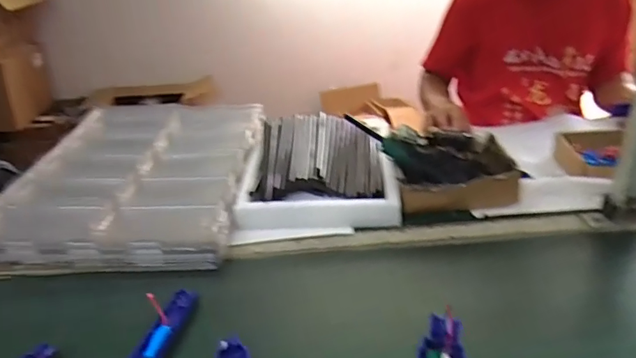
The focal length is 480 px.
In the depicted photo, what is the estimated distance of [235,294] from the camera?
0.767 m

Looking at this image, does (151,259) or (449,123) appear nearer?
(151,259)

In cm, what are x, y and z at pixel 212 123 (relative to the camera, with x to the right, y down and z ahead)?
(-27.4, -14.5, 124.6)

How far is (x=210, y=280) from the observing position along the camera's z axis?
762 mm

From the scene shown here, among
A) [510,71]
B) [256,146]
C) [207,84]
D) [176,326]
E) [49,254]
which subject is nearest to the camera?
[176,326]

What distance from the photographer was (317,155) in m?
0.959

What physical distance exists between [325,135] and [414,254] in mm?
363

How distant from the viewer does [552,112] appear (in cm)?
125.3

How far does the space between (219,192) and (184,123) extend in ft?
1.465

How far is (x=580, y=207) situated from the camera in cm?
81.6

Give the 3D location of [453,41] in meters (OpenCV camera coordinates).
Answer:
(0.351, -0.354, 1.244)

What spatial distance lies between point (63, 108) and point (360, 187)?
82.35 inches

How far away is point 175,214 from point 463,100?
0.868m

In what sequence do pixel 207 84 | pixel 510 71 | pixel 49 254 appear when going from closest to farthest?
pixel 49 254, pixel 510 71, pixel 207 84

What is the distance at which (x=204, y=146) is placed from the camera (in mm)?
1202

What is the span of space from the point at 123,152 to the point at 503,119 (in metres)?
0.959

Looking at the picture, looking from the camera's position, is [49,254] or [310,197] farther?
[310,197]

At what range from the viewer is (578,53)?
116.9 cm

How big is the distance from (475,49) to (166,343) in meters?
1.001

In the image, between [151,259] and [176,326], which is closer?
[176,326]

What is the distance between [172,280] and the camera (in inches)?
29.38

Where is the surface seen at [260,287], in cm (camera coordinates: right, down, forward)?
(-9.2, 17.5, 77.7)

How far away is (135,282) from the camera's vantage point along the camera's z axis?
29.28 inches
